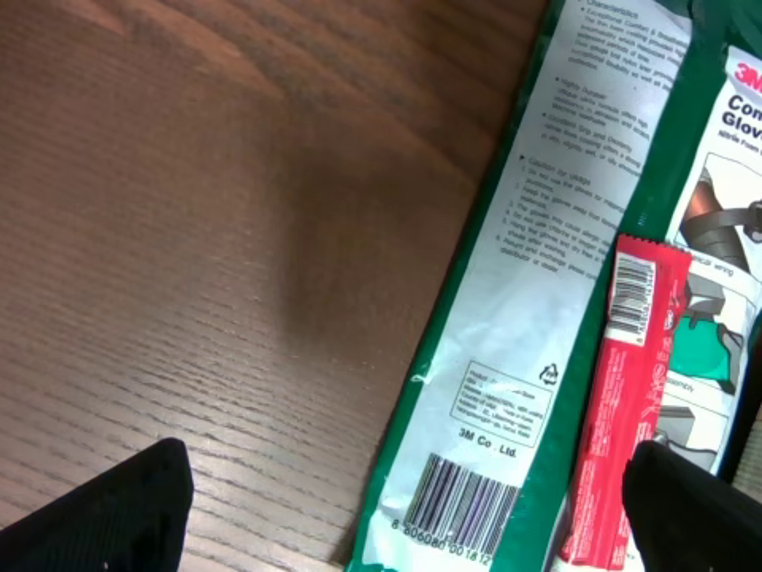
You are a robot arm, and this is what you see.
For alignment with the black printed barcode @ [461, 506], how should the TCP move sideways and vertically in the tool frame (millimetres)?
22 millimeters to the right; 85 millimeters down
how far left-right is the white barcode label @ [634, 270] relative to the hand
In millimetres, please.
87 millimeters to the right
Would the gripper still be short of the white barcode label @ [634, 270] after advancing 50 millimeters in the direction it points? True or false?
True
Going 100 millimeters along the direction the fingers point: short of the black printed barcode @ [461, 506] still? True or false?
False
